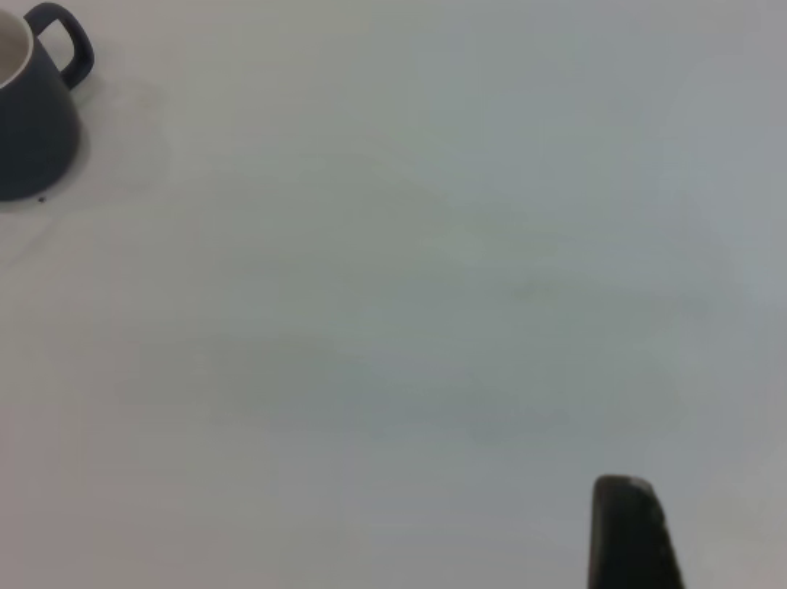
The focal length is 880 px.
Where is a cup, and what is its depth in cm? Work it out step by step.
Position in the image: (39, 128)
Edge pixels: (47, 3), (47, 186)
Span in the image = 186 - 3 = 183 px
Real span ≈ 10.9 cm
Depth = focal length * real span / span in the image = 880 * 10.9 / 183 = 52.4 cm
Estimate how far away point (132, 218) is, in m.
0.55
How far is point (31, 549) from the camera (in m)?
0.45
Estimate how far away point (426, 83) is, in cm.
61.8
